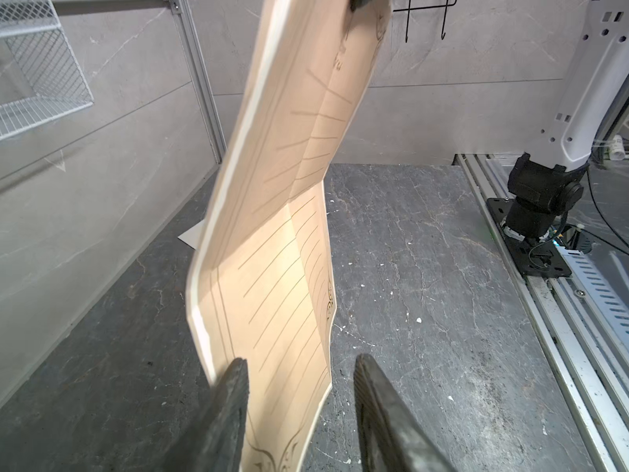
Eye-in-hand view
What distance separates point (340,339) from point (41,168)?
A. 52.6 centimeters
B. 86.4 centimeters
A.
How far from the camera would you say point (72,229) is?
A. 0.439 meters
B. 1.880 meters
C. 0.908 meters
A.
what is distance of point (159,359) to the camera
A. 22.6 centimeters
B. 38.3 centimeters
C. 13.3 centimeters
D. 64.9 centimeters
B.
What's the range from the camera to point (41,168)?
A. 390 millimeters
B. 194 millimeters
A.
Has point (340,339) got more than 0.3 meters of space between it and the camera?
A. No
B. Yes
B.
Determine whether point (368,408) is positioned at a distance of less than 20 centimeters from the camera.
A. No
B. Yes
B.
